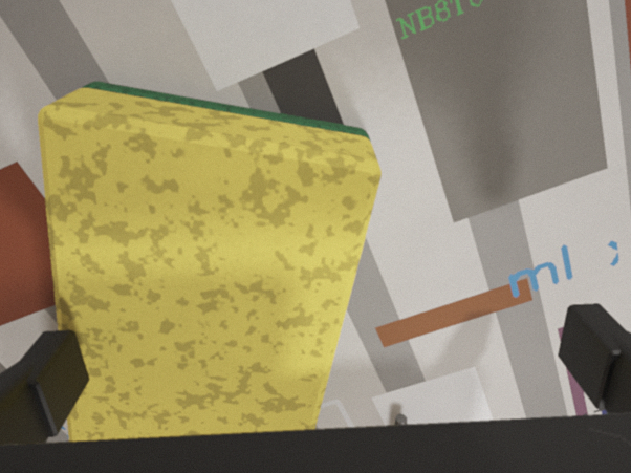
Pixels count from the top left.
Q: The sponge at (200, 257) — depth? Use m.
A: 0.104 m
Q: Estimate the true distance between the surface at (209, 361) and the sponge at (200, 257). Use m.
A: 0.030 m
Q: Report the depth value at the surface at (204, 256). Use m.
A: 0.104 m
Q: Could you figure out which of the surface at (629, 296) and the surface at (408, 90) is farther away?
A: the surface at (629, 296)
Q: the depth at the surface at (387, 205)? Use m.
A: 0.126 m
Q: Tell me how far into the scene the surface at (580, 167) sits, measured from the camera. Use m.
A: 0.122 m
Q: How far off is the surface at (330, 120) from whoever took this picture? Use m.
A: 0.115 m
